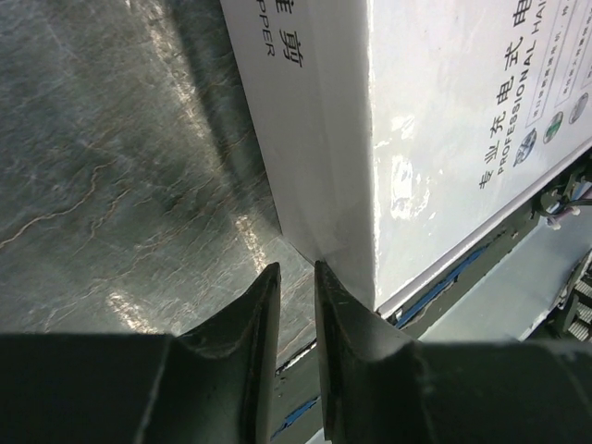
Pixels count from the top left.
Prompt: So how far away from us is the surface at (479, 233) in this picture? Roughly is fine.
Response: 15cm, roughly.

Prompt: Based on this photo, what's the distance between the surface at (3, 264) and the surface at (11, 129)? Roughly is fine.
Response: Roughly 4cm in a straight line.

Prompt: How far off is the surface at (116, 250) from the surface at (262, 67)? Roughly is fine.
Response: It comes to 8cm.

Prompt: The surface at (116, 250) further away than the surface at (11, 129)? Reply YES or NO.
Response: YES

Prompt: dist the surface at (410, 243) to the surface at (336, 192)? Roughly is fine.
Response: Around 3cm, point to point.

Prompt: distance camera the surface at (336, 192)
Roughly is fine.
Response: About 11cm from the camera.

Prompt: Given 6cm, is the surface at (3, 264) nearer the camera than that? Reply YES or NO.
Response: NO

